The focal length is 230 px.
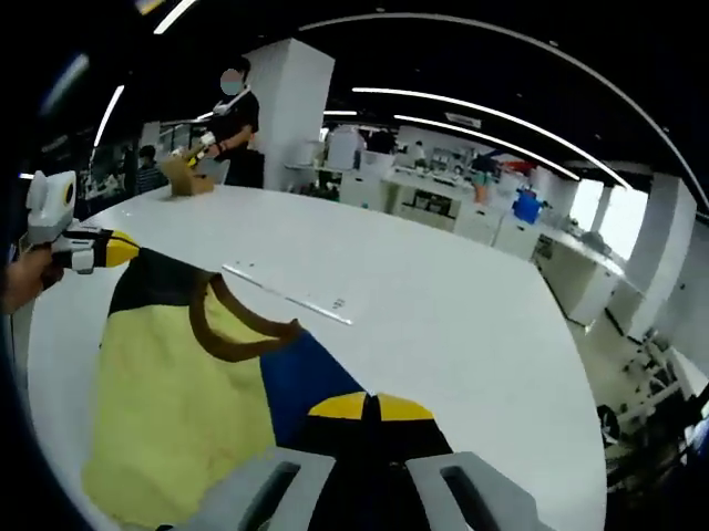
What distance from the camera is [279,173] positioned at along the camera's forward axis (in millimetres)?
2402

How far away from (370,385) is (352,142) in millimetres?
2316

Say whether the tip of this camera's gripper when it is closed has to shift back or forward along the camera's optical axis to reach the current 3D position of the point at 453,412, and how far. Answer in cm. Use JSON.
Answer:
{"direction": "forward", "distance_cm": 10.1}

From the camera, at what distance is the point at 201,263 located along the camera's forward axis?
401 millimetres

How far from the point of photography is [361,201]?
2190mm

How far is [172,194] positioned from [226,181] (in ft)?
1.243

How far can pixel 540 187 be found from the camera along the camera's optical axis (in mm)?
4367

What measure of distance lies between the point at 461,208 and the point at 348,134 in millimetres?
1300

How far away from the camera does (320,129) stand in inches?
106.89

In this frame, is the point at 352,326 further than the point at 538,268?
No

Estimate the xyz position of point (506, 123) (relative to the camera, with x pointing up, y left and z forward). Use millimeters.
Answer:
(3865, -3366, 3872)

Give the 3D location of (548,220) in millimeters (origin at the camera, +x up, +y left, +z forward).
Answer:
(1140, -3247, 3135)

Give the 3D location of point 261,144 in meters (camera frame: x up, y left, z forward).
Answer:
(1.587, 1.169, 2.122)

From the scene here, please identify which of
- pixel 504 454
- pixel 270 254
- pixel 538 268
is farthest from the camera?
pixel 538 268

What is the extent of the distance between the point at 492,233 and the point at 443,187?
85.3cm

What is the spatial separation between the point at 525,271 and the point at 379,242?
1.603ft

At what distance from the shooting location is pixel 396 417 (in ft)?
0.289

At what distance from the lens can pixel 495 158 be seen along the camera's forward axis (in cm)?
478.4

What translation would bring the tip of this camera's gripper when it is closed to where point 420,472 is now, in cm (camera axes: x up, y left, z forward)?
(0.0, -0.5, -7.6)

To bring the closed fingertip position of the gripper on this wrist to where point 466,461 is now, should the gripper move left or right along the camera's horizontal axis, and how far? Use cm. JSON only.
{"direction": "right", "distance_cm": 2.0}

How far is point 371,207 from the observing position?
7.197 feet

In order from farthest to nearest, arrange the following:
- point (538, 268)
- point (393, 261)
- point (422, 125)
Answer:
point (422, 125), point (538, 268), point (393, 261)

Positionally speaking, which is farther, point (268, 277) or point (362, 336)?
point (268, 277)

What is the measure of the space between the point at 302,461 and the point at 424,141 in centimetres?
674.5

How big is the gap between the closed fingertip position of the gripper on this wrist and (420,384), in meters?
0.157

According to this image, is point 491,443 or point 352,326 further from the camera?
point 352,326

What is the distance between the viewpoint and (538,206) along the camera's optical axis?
1710 millimetres
